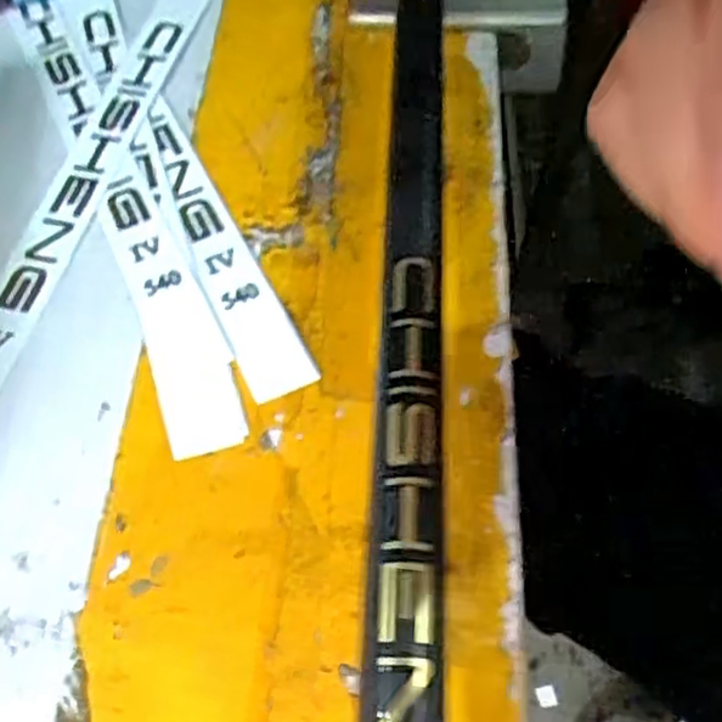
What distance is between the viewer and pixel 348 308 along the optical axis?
25.1 cm

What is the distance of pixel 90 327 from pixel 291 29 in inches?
5.98

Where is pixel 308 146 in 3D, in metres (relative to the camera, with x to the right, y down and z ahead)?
(-0.019, -0.076, 0.289)

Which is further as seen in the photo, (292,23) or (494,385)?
(292,23)

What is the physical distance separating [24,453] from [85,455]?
0.017 meters

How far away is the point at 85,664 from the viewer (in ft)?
0.651

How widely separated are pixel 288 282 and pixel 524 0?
154 millimetres

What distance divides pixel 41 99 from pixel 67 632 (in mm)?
200

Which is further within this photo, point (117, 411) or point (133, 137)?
point (133, 137)

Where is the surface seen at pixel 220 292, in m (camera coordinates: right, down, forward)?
(-0.044, -0.022, 0.257)

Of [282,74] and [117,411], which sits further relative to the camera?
[282,74]

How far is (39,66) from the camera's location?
0.316m

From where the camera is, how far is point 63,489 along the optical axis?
223 mm

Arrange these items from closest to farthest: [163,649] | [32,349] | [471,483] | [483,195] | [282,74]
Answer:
[163,649] < [471,483] < [32,349] < [483,195] < [282,74]

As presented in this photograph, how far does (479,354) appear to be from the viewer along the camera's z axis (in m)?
0.245

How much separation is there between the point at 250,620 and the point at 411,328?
0.084 meters

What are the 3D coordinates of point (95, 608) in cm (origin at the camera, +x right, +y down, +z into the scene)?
(-6.8, 6.4, 20.6)

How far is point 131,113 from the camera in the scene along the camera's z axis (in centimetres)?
29.8

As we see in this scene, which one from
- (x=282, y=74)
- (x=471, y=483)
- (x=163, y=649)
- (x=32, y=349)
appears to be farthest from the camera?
(x=282, y=74)

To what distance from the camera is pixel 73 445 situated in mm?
231

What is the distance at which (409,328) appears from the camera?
20.7 centimetres

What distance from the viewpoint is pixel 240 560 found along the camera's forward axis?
0.692 feet

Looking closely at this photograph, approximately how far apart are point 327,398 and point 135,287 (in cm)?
7.4
